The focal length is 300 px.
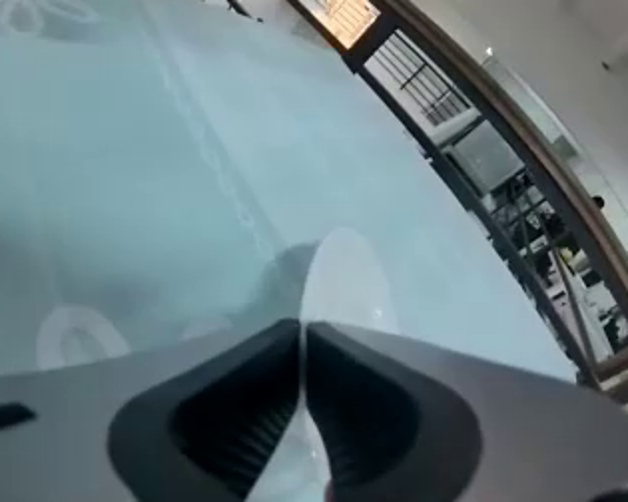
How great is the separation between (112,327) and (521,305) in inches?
26.28

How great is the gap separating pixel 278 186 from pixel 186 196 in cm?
8.8

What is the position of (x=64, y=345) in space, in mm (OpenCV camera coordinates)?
(-104, 46, 108)

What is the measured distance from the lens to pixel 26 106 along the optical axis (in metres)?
0.124

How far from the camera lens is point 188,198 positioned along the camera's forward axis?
0.186 metres

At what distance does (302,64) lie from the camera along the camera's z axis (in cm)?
46.1

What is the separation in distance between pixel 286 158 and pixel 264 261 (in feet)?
0.404

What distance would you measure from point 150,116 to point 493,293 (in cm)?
53.8

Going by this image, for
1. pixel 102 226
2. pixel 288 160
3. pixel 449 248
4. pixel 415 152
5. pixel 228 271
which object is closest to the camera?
pixel 102 226

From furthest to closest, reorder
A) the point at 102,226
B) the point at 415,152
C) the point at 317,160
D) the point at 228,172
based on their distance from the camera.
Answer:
1. the point at 415,152
2. the point at 317,160
3. the point at 228,172
4. the point at 102,226

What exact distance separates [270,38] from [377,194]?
1.123 feet

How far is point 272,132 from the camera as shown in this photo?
11.35 inches

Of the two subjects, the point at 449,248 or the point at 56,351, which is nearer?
the point at 56,351

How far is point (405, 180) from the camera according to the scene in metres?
0.474

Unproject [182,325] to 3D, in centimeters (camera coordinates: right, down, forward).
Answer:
(-6.6, 4.0, 15.0)

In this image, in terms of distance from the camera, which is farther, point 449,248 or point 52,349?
point 449,248

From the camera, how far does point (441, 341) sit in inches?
11.82

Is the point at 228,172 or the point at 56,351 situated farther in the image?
the point at 228,172

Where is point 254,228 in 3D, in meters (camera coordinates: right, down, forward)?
(-0.043, -0.016, 0.213)

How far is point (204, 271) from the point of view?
17.2cm

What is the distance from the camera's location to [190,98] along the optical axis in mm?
229

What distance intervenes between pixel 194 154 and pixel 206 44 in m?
0.195

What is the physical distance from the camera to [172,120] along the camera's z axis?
20.4cm
